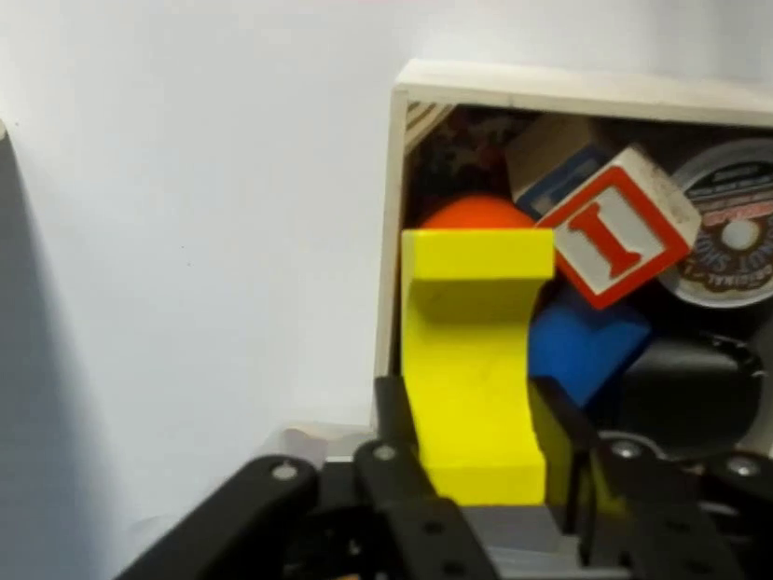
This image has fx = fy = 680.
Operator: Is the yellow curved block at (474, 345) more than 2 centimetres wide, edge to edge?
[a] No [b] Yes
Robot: b
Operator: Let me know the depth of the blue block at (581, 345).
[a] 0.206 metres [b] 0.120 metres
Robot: a
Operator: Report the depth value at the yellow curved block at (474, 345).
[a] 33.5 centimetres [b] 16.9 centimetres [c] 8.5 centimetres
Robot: b
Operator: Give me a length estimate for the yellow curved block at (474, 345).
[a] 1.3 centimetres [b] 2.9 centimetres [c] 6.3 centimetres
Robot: c
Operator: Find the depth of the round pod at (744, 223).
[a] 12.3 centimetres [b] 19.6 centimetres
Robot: b
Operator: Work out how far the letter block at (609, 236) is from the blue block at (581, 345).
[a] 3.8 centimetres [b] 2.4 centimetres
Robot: a
